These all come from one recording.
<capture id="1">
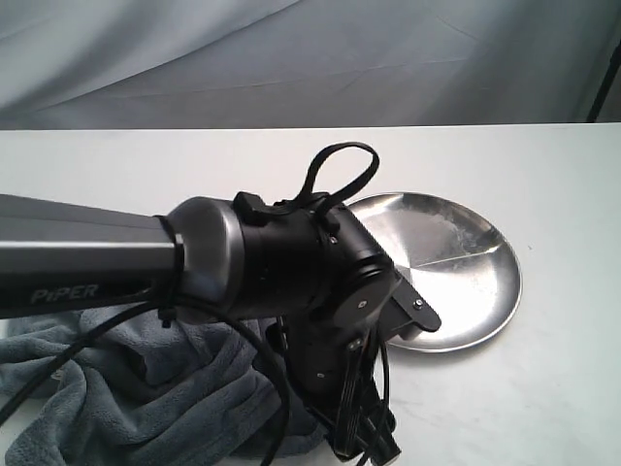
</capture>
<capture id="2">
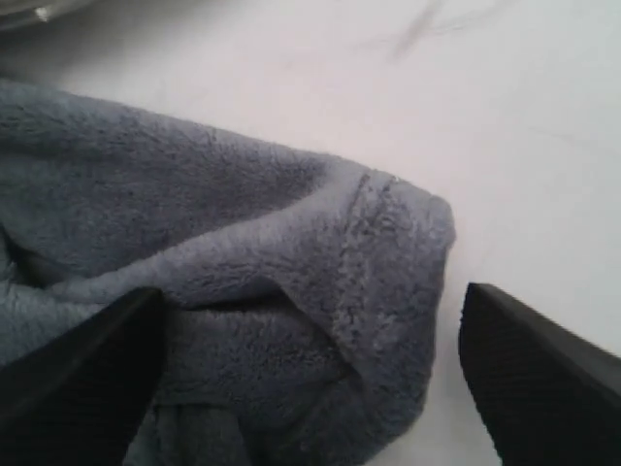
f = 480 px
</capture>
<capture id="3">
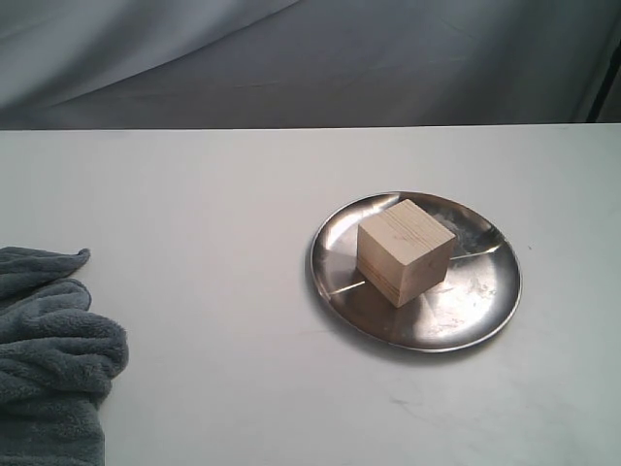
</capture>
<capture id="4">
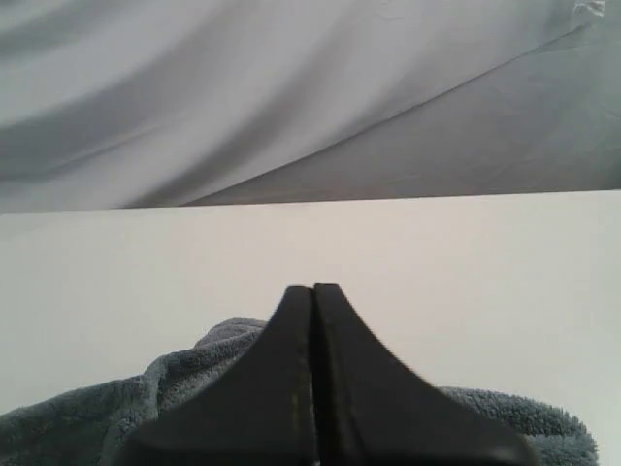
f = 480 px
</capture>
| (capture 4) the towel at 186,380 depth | 0.34 m. |
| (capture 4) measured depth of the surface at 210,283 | 0.52 m. |
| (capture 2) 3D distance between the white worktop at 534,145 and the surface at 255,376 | 0.10 m. |
